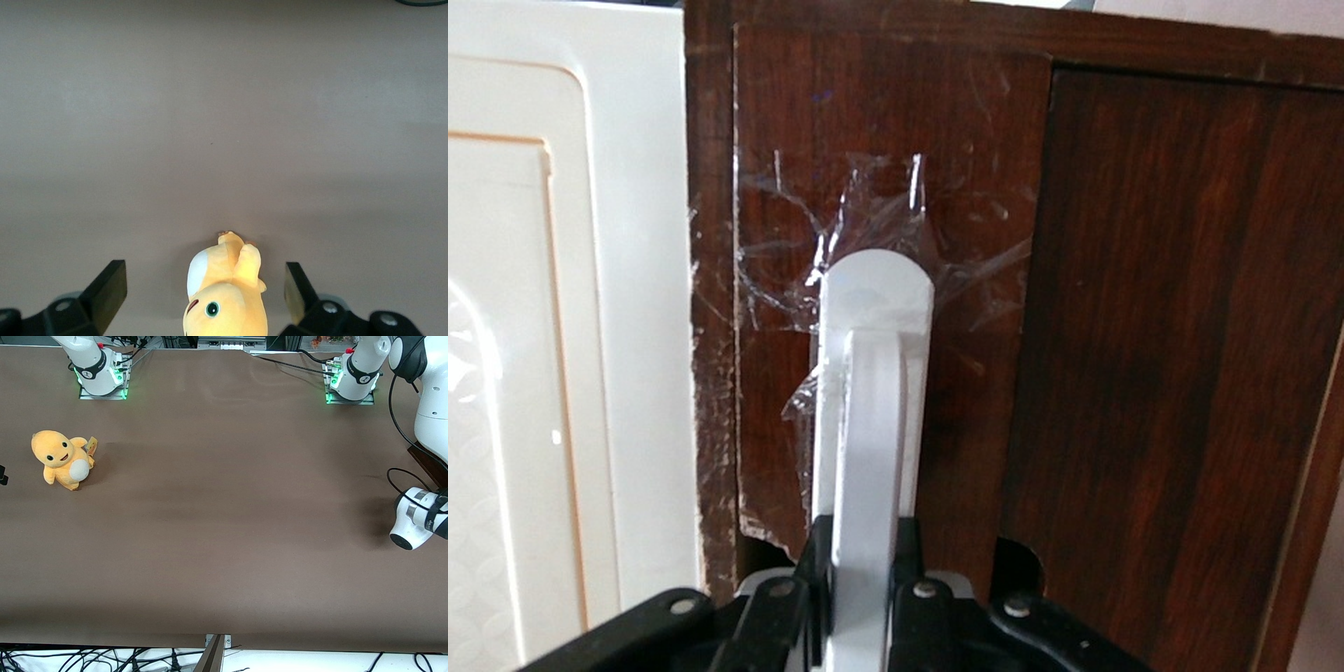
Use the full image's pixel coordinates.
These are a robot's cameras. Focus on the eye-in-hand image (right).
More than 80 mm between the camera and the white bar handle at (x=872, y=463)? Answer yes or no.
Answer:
Yes
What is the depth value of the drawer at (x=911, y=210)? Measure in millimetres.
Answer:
153 mm
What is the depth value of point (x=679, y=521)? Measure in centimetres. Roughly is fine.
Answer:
18 cm
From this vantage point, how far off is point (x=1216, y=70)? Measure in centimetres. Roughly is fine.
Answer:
14 cm
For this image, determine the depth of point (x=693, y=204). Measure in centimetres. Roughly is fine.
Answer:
15 cm
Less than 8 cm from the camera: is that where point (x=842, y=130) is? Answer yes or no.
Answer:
No
